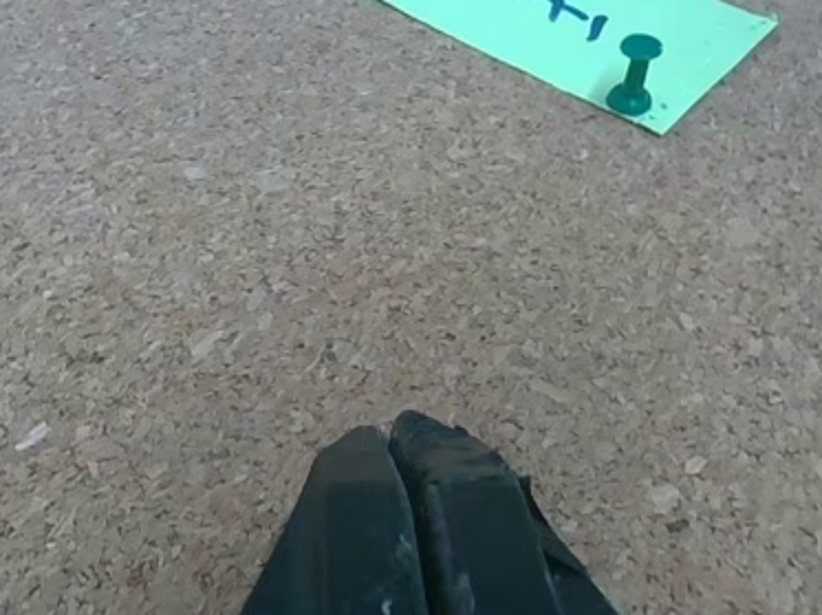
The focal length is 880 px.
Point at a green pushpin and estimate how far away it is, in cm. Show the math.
Position in the image: (629, 100)
Edge pixels: (626, 113), (645, 36)
Span in pixels = √((645 − 626)² + (113 − 36)²) = 79 px
True span ≈ 1.3 cm
Depth = focal length × true span / span in pixels = 880 × 1.3 / 79 = 14.5 cm
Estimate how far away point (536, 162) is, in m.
0.145
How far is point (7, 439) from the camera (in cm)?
10.8
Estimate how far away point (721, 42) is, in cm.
16.8
